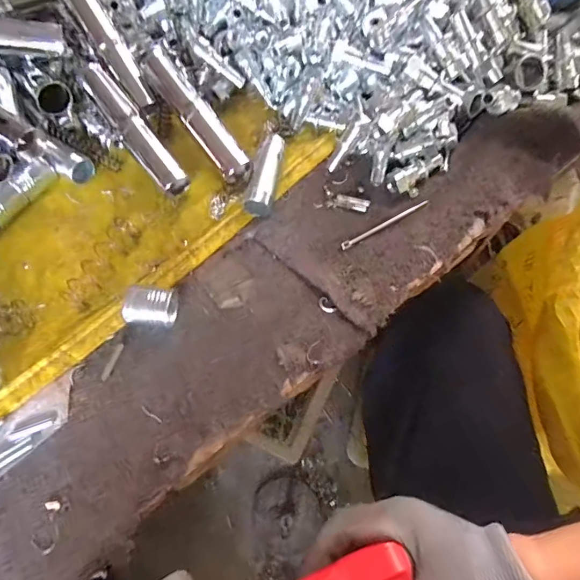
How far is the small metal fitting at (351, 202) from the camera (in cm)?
35.8
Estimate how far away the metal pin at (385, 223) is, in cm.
34.9
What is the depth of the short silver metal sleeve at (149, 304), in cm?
31.2
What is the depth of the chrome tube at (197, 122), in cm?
36.7
